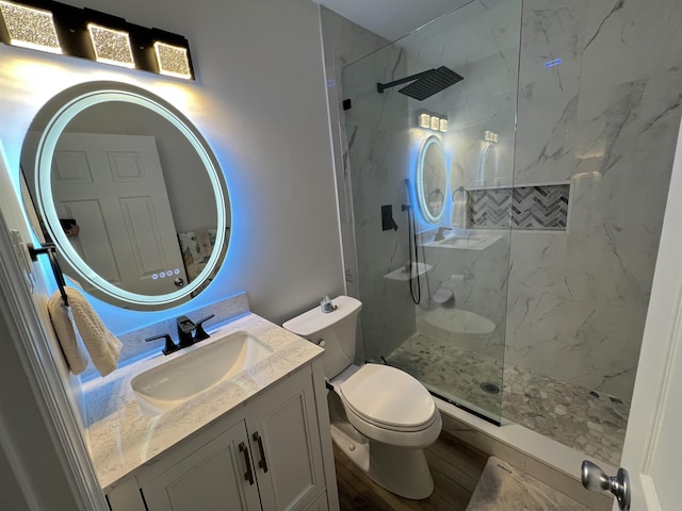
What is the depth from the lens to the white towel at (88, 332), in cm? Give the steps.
Edges: (49, 297), (109, 374)
Real size parallel to the image plane ≈ 25.2 cm
Size in the image = √((109 − 49)² + (374 − 297)²) = 98 px
Focal length ≈ 290 px
Depth = focal length × real size / size in the image = 290 × 25.2 / 98 = 74.6 cm
